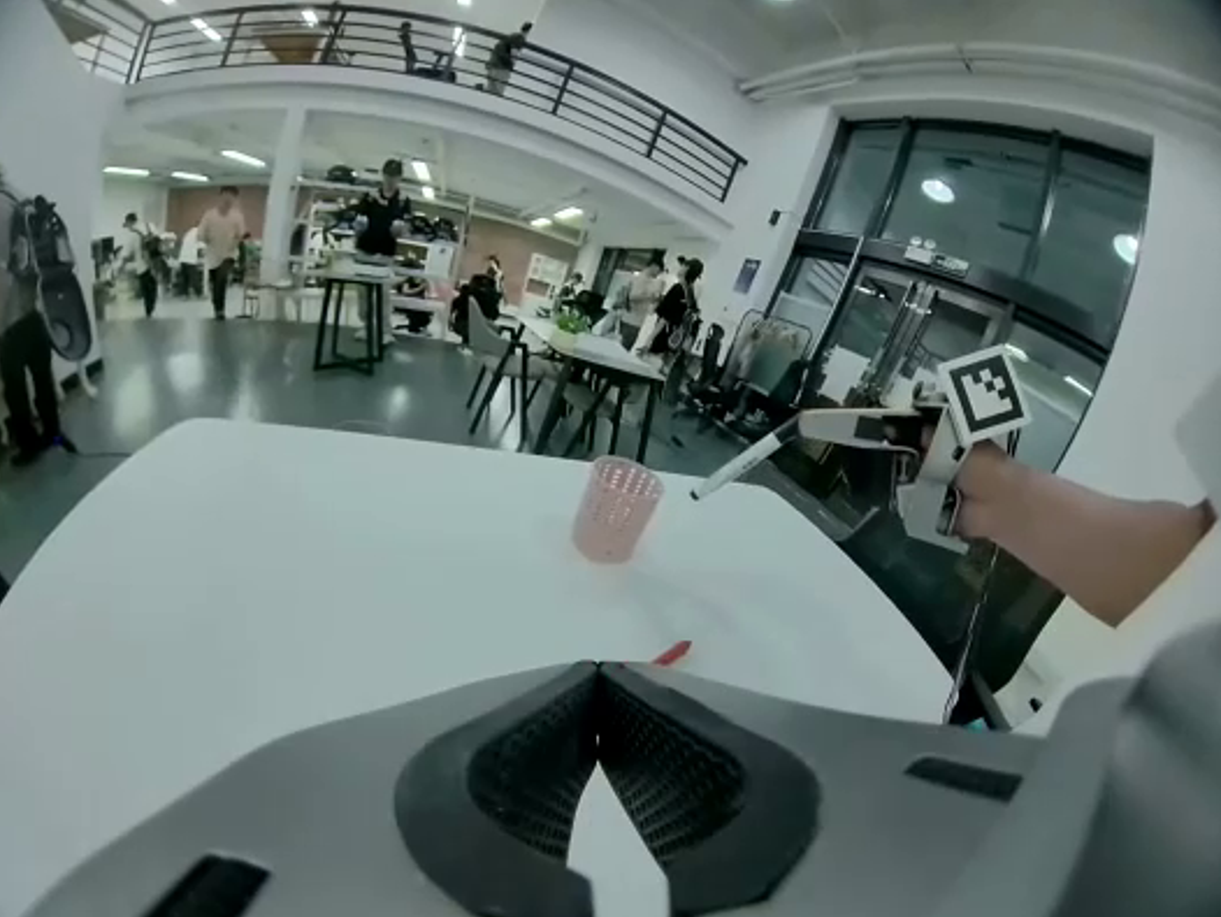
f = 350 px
What gripper opening do I need for the holder at pixel (616, 507), in centimeters? A rough figure will do. Just the number. 8
how long is the thing, the holder at pixel (616, 507)
I need it in centimeters. A rough figure will do. Just the number. 13
Which is the far one, the holder at pixel (616, 507) or the red pen at pixel (672, 653)? holder
